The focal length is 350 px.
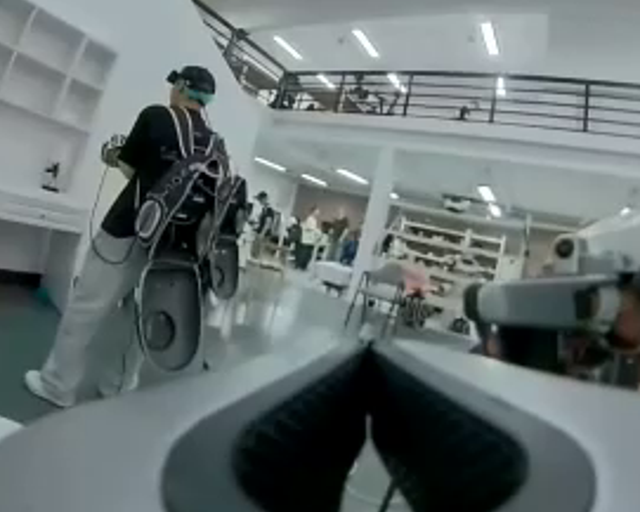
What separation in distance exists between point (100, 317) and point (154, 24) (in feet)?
8.792

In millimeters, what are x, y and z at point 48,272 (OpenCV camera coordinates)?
(-2170, 236, 2591)

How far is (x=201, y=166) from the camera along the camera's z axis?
4.671 ft

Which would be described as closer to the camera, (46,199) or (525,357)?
(525,357)

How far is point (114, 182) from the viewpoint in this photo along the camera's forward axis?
289.8cm

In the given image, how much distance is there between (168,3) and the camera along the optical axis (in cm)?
273.5

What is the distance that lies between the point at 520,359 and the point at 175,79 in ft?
5.632

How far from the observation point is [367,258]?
523.2cm

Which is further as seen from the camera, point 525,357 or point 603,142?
point 603,142

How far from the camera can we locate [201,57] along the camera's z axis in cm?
332.3

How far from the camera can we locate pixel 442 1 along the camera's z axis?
17.606 ft

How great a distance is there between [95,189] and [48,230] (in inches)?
19.71

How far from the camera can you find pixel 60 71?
2.102m

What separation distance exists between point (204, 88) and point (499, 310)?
1.629 m

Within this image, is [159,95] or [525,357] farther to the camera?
[159,95]

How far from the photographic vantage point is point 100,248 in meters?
1.467

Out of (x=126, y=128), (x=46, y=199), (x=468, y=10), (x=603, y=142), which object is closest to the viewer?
(x=46, y=199)

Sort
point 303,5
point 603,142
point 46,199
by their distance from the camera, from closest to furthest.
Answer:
point 46,199, point 603,142, point 303,5

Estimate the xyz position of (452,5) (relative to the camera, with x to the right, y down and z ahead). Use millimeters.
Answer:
(2491, -4630, 5288)

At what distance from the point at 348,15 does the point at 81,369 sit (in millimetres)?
7592

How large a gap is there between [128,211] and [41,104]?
1.623 metres

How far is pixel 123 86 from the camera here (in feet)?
8.632

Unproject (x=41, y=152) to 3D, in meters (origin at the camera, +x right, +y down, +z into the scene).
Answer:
(-2.095, -0.650, 2.242)
